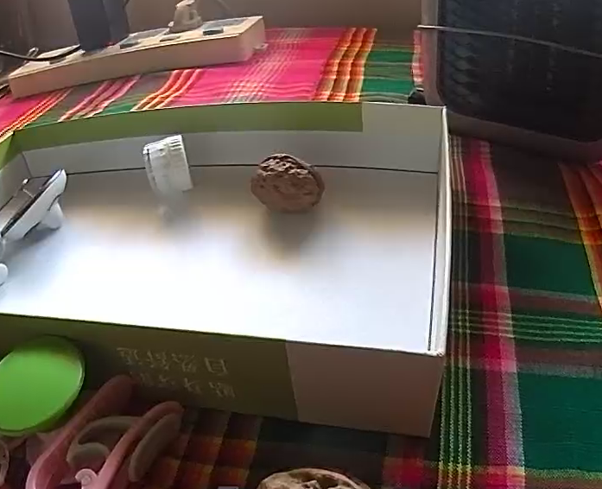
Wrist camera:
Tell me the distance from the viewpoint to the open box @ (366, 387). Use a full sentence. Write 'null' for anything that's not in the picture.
The distance between the lens and the open box @ (366, 387) is 12.6 centimetres.

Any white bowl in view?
no

